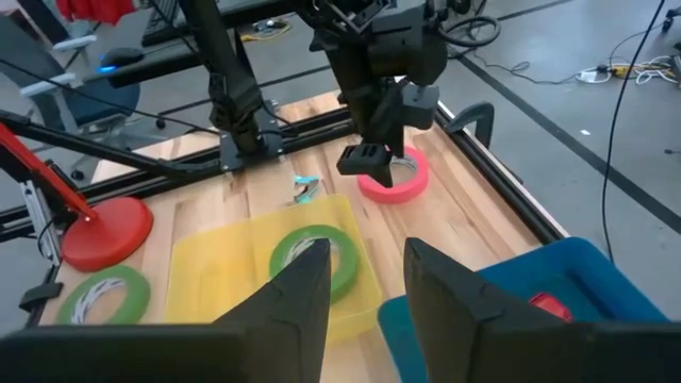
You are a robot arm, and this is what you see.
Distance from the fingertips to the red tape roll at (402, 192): 443 millimetres.
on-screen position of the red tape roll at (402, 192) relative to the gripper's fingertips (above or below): Above.
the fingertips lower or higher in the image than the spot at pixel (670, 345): Higher.
